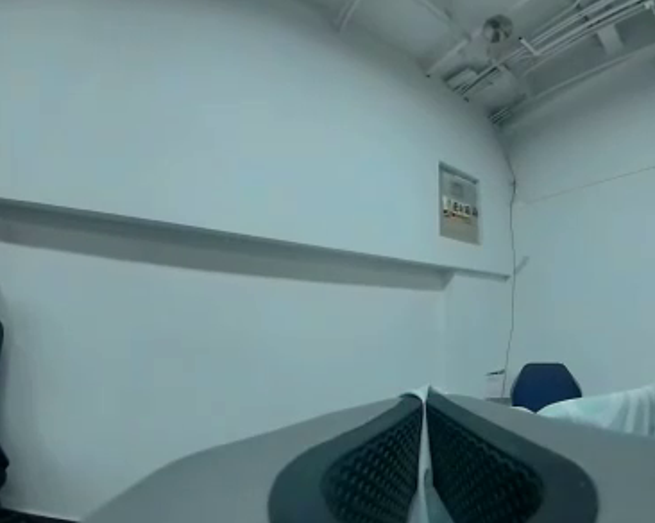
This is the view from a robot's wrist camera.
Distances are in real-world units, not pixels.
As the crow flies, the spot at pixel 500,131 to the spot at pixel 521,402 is 2.27 metres.
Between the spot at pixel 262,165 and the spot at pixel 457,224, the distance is 1.23 metres.
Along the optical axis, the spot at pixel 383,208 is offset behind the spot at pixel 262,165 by 0.21 metres.
